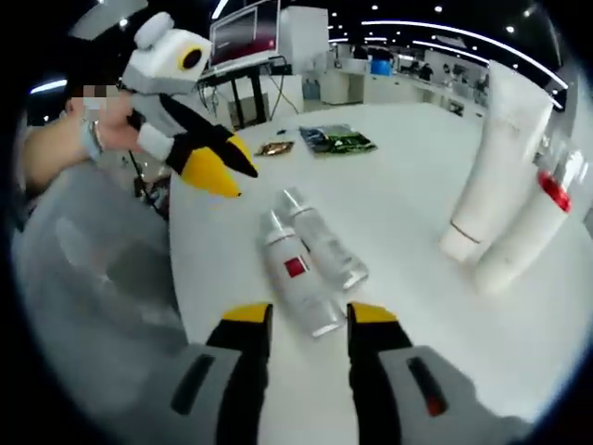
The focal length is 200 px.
### Is it the point at (200, 69) or the point at (447, 190) that's closer to the camera?
The point at (200, 69)

### Is it the point at (217, 97) or the point at (323, 327) that's closer to the camera?
The point at (323, 327)

### Is it the point at (204, 158) or the point at (450, 97) that's closer to the camera?
The point at (204, 158)

### Tell me if the point at (400, 69) is beyond 60 in from the camera. Write 1 for yes and 0 for no.
1

